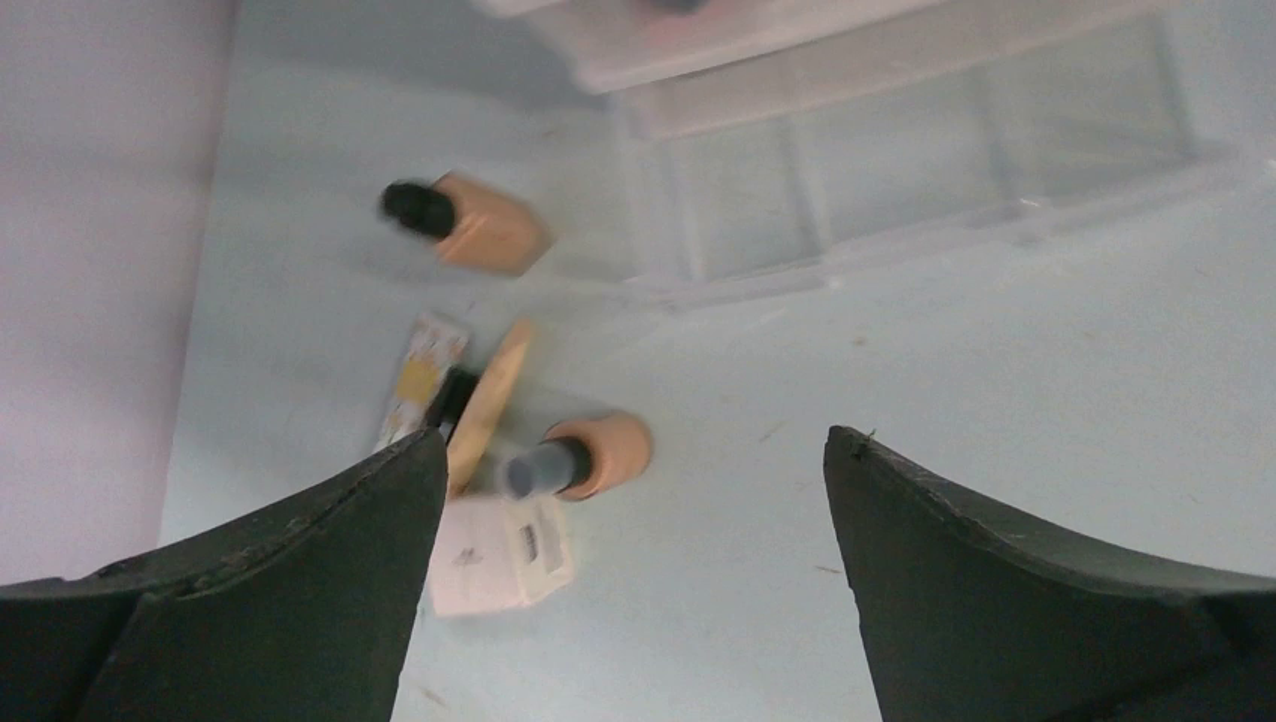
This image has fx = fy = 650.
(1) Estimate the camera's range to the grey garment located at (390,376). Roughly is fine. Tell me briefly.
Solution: I can't spot any grey garment.
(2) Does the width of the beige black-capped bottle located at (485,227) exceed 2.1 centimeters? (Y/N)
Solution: Y
